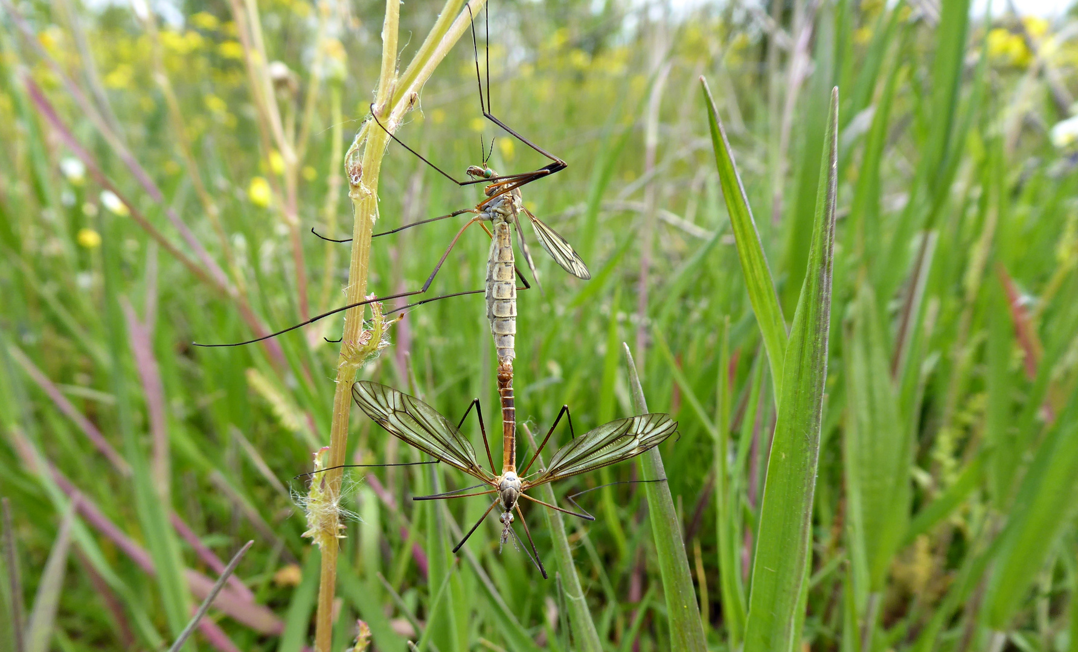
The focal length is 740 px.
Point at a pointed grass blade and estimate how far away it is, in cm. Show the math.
Location: (749, 245)
Opposite edges: (702, 76), (777, 398)
Size in pixels = √((777 - 702)² + (398 - 76)²) = 331 px
Real size ≈ 4.6 cm
Distance from the camera = focal length × real size / size in pixels = 740 × 4.6 / 331 = 10.3 cm
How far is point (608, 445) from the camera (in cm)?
10.9
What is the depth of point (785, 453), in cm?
9.6
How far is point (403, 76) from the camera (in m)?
0.092
